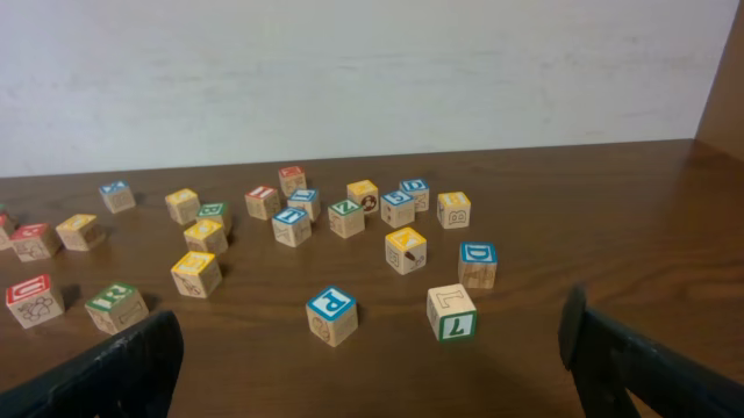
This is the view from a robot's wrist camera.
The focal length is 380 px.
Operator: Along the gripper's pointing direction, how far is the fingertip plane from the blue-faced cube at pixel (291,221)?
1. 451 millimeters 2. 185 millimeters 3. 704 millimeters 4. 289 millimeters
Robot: 4. 289 millimeters
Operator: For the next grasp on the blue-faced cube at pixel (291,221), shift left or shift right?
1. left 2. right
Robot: 1. left
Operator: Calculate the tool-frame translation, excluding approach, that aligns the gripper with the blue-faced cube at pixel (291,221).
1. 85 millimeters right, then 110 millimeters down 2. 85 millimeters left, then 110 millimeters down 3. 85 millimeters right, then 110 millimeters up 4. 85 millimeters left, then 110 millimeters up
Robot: 2. 85 millimeters left, then 110 millimeters down
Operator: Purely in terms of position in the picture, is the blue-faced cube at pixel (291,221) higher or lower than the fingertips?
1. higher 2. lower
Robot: 1. higher
